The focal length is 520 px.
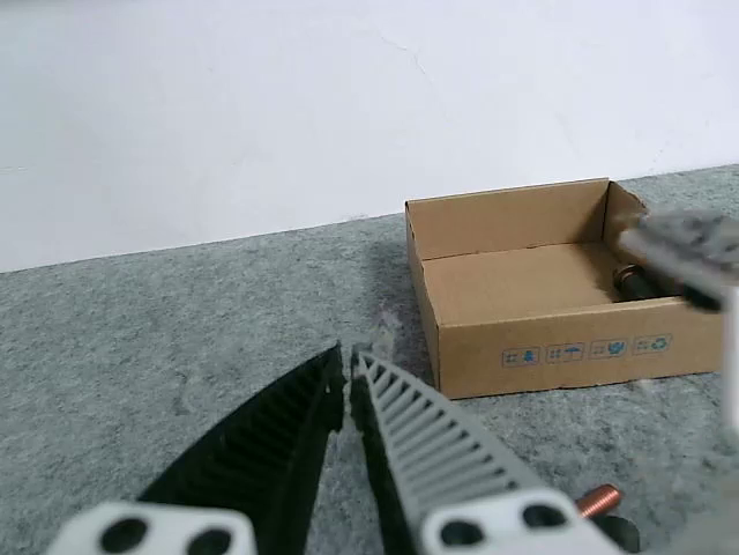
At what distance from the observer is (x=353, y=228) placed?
1.512ft

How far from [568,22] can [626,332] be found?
0.907 feet

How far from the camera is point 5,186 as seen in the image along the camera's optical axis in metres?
0.43

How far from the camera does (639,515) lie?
8.63 inches

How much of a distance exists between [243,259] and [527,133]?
0.879ft

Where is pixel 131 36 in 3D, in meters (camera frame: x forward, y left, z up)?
(0.383, 0.175, 0.177)

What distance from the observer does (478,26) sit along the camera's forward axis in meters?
0.41

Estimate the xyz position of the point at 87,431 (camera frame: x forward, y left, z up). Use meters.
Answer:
(0.290, 0.157, -0.085)

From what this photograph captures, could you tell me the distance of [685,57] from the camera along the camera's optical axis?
1.443 ft

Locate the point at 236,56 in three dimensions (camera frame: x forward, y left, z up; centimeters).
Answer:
(39.7, 10.1, 16.8)

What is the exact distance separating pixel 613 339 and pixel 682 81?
0.31m

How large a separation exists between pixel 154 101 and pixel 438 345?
303 millimetres

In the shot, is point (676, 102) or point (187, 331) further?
point (676, 102)

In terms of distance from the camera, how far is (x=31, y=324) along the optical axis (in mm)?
390

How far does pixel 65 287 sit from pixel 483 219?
0.34 m

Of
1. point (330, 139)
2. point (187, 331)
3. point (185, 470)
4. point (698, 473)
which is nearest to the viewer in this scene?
point (185, 470)

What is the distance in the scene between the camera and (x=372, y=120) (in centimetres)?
43.3

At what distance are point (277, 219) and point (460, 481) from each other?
40.7 centimetres

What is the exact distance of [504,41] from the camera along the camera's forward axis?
414 millimetres

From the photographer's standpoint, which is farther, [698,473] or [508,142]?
[508,142]

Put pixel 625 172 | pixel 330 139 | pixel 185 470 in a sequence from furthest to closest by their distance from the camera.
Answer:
1. pixel 625 172
2. pixel 330 139
3. pixel 185 470

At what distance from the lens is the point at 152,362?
0.34m

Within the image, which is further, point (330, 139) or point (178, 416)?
point (330, 139)
